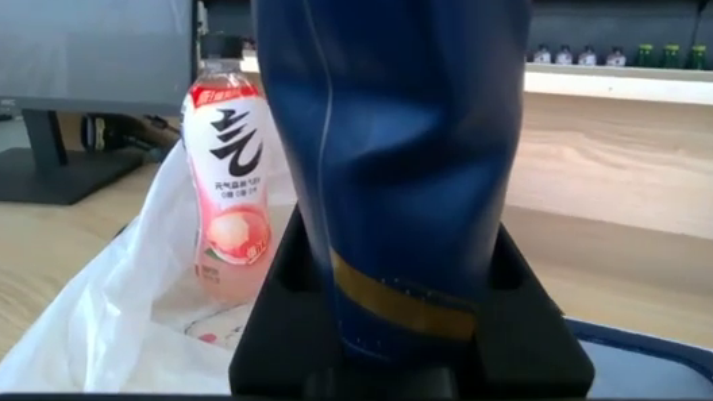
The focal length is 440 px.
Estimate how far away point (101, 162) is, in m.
0.710
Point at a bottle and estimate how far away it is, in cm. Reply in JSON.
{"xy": [224, 112], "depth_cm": 32.4}
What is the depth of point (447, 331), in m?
0.067
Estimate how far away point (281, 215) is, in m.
0.441
